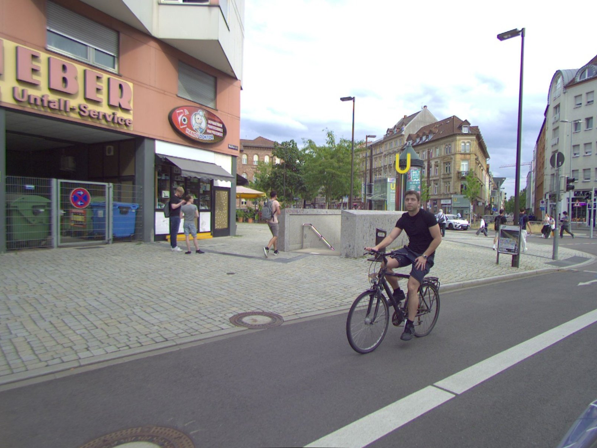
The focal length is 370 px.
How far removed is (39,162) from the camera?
17570 mm

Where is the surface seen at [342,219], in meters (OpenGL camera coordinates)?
(1.32, 0.12, -10.97)

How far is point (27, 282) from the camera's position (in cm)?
656

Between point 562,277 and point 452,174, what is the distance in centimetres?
6209

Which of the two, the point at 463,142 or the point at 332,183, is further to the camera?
the point at 463,142

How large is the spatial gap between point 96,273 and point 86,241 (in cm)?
482

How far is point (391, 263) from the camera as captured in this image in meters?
4.55

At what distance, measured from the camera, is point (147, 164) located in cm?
1299

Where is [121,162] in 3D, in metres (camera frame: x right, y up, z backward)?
(-6.46, 2.15, -13.59)

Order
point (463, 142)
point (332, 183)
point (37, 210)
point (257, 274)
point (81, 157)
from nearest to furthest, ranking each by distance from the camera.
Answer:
point (257, 274)
point (37, 210)
point (81, 157)
point (332, 183)
point (463, 142)

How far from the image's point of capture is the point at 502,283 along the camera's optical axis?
343 inches

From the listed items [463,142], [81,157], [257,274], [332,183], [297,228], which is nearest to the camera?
[257,274]

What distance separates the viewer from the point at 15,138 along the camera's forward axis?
14.4 meters

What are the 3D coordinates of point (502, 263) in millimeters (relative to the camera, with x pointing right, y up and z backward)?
(6301, -1154, -11361)

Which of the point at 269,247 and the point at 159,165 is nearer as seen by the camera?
the point at 269,247

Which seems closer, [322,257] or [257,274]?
[257,274]

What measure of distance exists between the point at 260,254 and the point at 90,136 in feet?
26.5

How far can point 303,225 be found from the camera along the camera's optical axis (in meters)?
12.9

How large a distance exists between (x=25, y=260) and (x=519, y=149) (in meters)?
13.5

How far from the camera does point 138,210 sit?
514 inches

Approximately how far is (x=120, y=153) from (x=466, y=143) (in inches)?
2551

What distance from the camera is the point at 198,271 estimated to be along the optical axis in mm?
8305

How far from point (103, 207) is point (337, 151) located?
20561 millimetres
